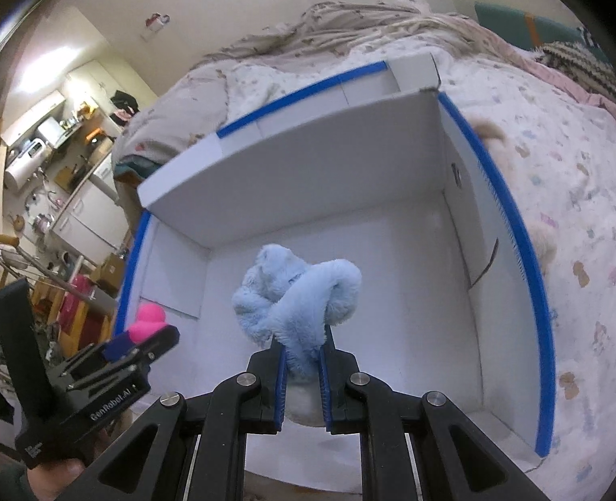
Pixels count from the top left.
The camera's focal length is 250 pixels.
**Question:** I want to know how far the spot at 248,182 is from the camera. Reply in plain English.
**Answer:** The distance from the camera to the spot at 248,182 is 23.2 cm.

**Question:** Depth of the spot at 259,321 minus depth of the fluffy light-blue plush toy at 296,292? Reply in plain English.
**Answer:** In this image, the spot at 259,321 is behind the fluffy light-blue plush toy at 296,292 by roughly 2.0 cm.

